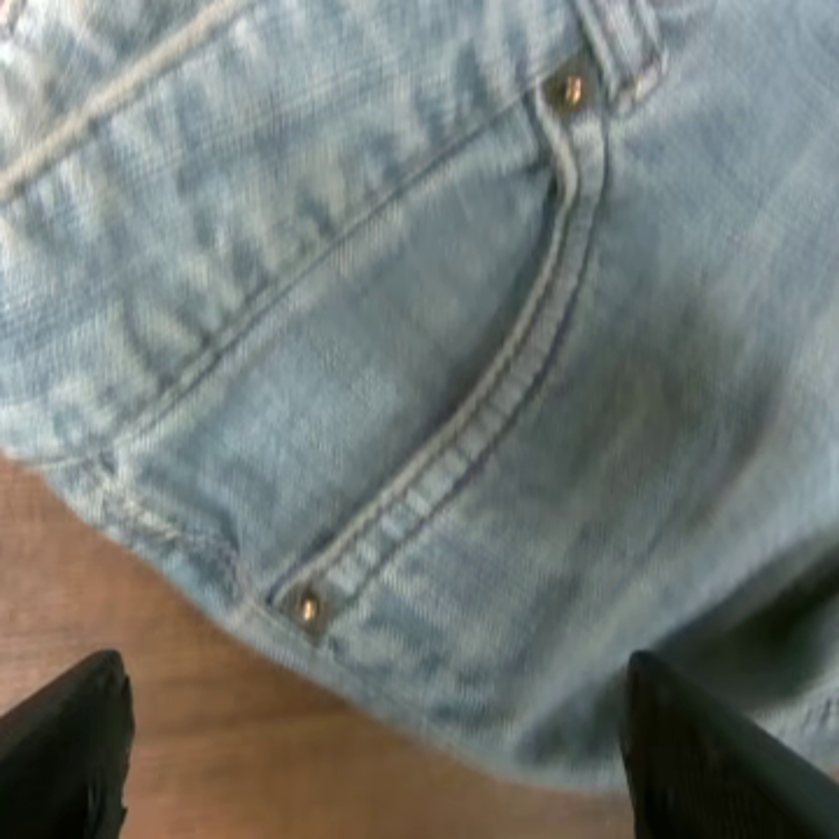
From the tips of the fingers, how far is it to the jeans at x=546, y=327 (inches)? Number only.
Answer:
3.5
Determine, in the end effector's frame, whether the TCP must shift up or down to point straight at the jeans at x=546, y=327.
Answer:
up
